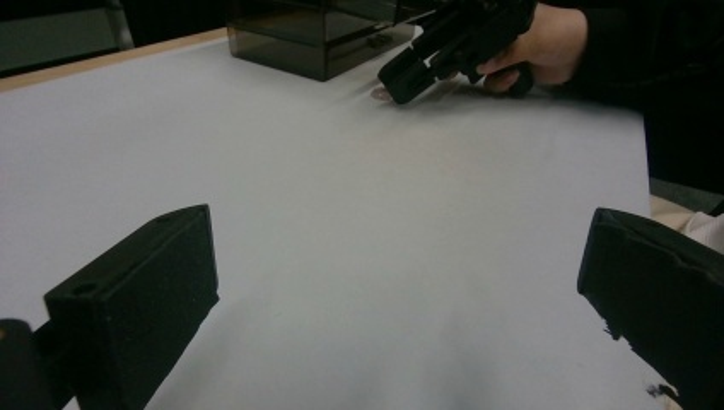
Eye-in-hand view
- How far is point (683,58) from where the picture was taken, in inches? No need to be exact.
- 13 inches.
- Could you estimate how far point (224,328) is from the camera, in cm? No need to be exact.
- 16 centimetres.
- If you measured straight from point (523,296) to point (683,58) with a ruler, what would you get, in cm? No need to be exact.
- 31 centimetres.
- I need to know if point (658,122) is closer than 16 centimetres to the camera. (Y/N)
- N.
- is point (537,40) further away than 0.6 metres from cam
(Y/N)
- N.
